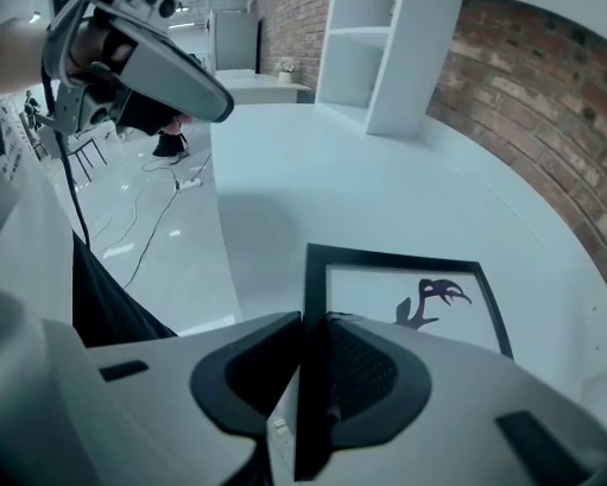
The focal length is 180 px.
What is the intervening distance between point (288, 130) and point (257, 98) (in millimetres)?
868

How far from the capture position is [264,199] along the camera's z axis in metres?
0.207

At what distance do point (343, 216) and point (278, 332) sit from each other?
14.7cm

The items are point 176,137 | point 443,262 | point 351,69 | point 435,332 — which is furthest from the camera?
point 176,137

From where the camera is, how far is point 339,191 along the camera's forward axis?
0.227 m

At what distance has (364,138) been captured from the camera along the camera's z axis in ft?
1.195

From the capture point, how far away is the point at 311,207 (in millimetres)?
205

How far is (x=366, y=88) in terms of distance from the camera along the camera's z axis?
504 millimetres

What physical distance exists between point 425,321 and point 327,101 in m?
0.689

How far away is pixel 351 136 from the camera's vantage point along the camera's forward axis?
1.195 feet

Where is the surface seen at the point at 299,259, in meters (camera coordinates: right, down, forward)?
(-0.003, 0.015, 0.163)

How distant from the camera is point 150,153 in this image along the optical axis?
1.598m

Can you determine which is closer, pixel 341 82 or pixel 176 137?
pixel 341 82

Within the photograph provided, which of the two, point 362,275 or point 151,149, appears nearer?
point 362,275

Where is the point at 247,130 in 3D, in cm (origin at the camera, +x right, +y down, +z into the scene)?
(-12.4, -24.1, 33.5)

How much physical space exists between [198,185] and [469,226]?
1.665m

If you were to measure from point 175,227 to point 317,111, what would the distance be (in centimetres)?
114.3

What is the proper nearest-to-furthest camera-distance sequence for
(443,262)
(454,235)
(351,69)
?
(443,262) < (454,235) < (351,69)

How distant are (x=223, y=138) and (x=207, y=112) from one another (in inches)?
10.25

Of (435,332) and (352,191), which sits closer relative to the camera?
(435,332)

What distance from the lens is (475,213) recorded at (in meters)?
0.235

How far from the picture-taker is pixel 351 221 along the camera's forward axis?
196 mm

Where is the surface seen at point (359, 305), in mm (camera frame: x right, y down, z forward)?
(44, 51, 136)
